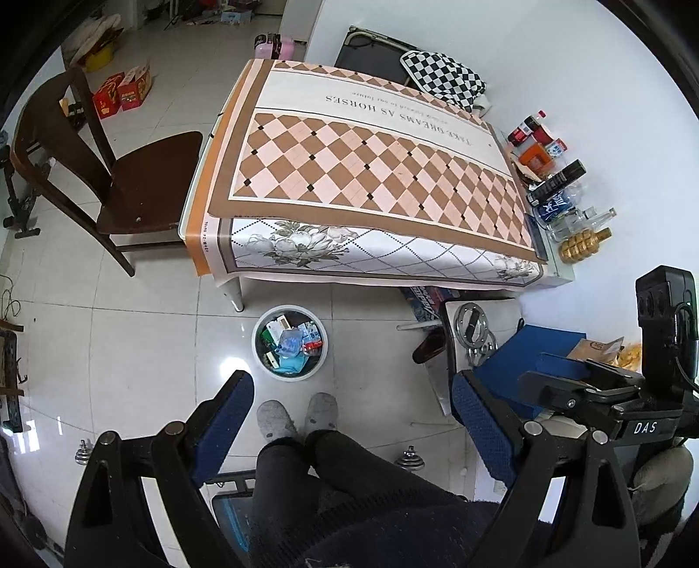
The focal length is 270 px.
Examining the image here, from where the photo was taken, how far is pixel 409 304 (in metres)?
1.331

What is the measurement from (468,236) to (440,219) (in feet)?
0.273

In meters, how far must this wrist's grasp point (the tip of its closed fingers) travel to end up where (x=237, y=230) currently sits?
0.365

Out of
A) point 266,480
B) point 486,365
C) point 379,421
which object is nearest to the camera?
point 266,480

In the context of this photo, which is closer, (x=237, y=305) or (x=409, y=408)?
(x=237, y=305)

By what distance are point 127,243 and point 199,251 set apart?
1.000 m

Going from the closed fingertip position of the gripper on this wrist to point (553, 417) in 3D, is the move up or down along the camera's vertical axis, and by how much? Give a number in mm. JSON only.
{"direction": "down", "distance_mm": 310}

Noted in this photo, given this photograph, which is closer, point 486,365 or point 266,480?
point 266,480

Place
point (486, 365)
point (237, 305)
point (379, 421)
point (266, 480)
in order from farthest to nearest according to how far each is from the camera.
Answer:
point (379, 421)
point (237, 305)
point (486, 365)
point (266, 480)

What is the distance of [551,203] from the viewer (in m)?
0.665

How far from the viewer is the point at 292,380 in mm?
815

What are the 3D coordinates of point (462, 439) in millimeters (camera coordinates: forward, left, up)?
(1241, -614, -793)

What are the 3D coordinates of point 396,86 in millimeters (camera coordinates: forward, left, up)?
(697, -155, 718)

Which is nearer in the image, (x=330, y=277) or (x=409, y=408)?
(x=330, y=277)

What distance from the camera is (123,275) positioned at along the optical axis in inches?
36.03

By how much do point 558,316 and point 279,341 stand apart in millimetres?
1042

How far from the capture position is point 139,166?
65.6 cm

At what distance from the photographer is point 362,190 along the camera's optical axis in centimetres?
50.7

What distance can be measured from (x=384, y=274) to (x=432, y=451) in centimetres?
109.3

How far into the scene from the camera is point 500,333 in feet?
3.009

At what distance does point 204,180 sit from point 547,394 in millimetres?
554

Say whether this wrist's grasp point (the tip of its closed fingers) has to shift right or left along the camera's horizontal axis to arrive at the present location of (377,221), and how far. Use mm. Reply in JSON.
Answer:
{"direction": "right", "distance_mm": 50}

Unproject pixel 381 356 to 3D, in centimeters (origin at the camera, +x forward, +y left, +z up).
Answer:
(122.2, -13.8, -27.7)

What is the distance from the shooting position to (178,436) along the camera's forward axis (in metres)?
0.067

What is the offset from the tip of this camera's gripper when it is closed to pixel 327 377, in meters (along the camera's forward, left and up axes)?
(0.988, 0.104, -0.313)

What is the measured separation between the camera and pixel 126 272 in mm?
922

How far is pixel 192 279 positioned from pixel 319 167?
85.8 cm
